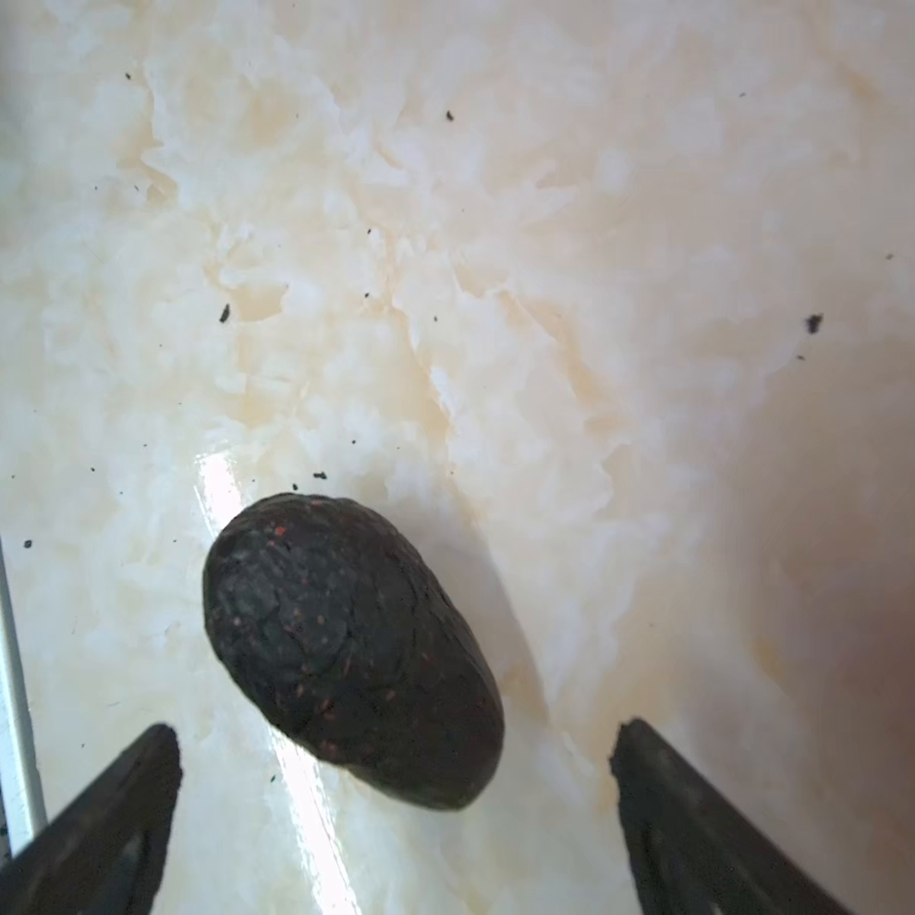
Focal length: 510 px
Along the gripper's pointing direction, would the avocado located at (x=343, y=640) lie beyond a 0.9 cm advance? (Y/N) Y
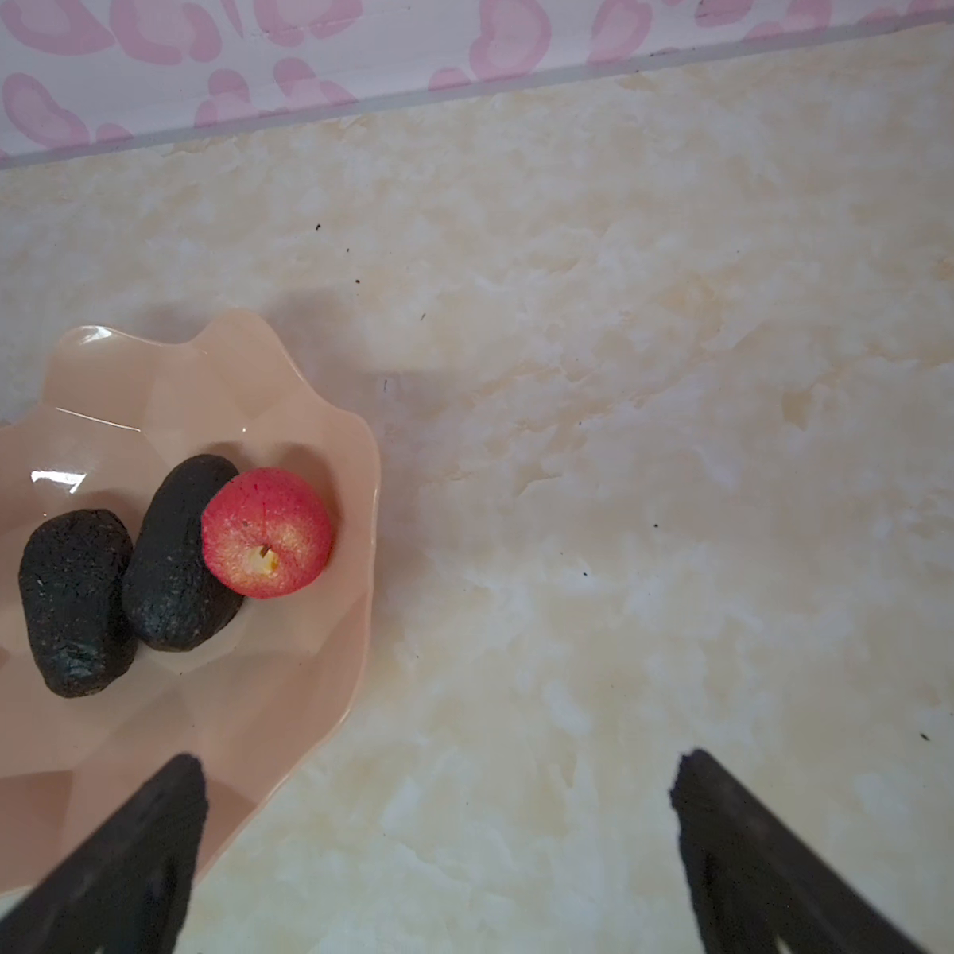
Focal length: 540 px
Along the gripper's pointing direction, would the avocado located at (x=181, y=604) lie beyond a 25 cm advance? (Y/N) N
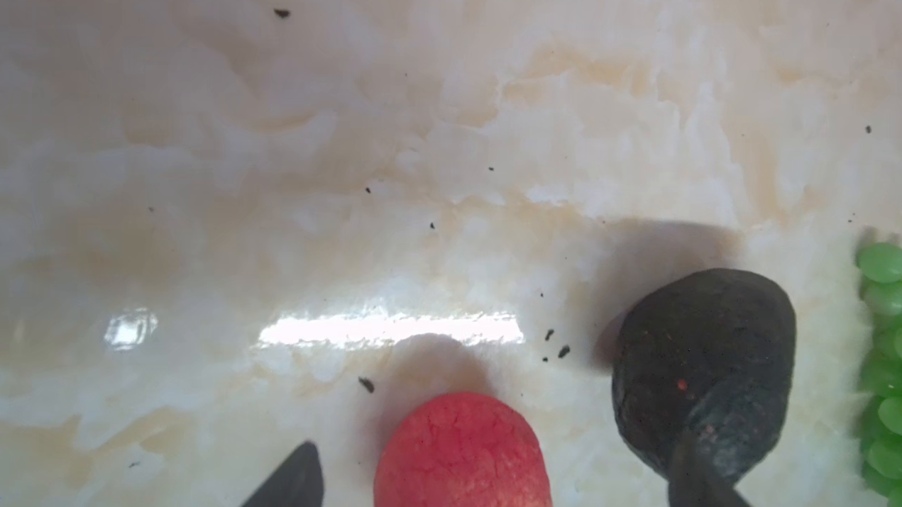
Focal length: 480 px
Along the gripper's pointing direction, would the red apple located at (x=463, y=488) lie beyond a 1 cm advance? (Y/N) Y
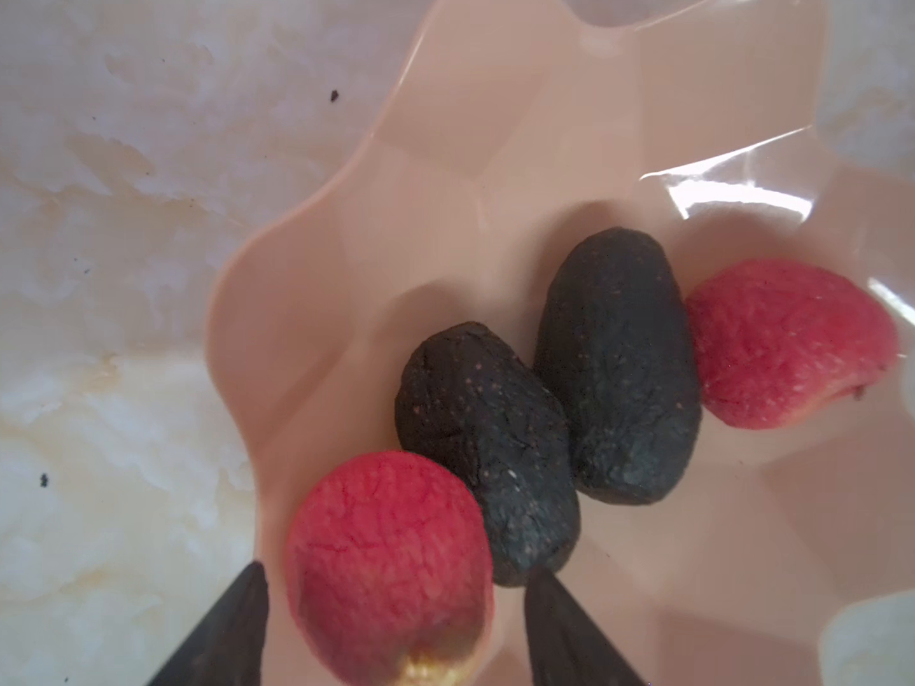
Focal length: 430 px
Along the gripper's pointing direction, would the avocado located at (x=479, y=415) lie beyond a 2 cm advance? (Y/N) Y
